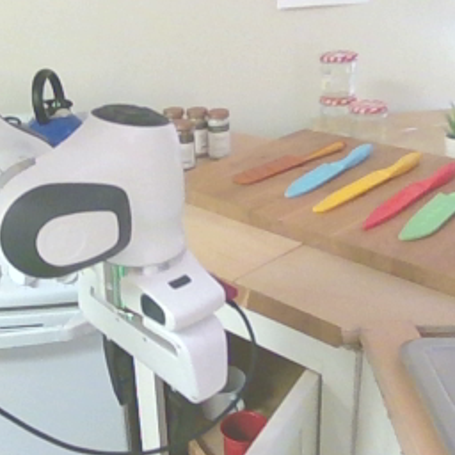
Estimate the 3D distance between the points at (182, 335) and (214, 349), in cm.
3.7
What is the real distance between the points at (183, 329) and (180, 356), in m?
0.04
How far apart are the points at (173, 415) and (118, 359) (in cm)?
9.3
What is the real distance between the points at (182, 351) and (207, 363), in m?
0.03
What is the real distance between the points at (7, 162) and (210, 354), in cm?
24.6
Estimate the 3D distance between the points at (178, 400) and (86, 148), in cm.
26.9
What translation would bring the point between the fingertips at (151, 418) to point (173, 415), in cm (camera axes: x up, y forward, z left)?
2.1, -6.4, -2.0
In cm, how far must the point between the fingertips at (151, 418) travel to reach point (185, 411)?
7.2
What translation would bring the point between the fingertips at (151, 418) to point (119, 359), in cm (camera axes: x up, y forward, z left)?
6.4, -0.3, 3.5
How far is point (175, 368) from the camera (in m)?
0.65
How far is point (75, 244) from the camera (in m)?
0.57
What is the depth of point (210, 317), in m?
0.63
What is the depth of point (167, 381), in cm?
68.2
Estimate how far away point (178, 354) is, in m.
0.64
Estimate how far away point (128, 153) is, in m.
0.58
